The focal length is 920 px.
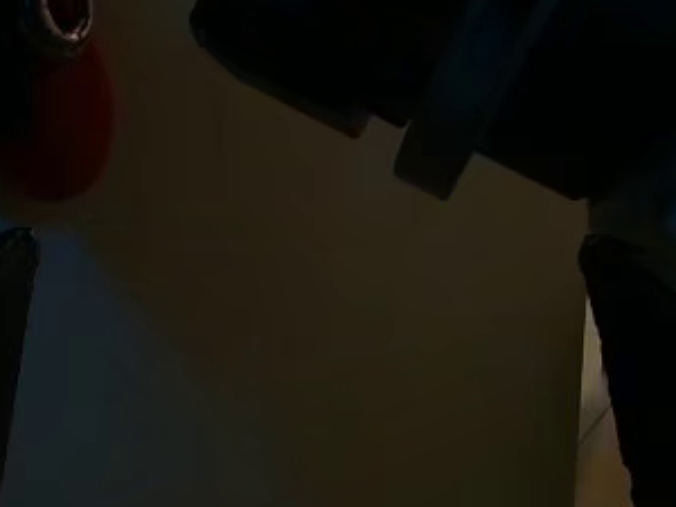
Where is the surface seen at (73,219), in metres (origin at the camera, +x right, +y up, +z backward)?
(-0.059, 0.007, -0.200)

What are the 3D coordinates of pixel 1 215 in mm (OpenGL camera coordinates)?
(-69, 8, -182)

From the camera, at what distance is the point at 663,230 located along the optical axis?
123 mm

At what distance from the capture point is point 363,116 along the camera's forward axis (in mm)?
133

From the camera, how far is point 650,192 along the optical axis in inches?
4.85

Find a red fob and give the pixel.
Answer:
(57, 113)

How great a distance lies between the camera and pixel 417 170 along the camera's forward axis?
0.122 m

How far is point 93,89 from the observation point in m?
0.183

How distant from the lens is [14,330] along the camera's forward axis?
10.2 centimetres

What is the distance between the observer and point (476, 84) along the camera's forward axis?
0.372 ft

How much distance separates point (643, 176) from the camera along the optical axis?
12.5 cm
